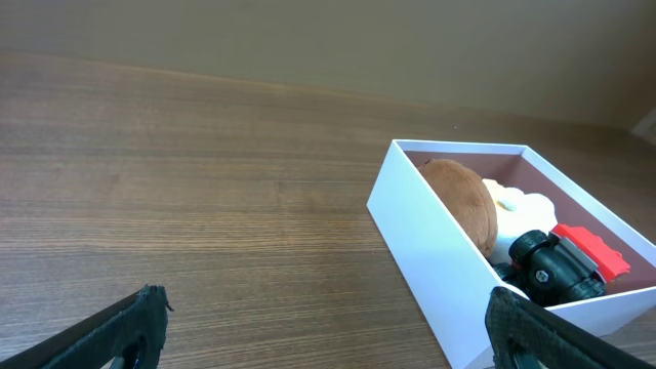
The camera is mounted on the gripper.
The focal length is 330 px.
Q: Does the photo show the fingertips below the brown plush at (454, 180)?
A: Yes.
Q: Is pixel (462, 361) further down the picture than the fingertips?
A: Yes.
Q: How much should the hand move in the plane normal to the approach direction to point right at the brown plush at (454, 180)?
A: Right by 11.5 cm and down by 5.8 cm.
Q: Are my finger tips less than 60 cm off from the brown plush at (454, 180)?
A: Yes.
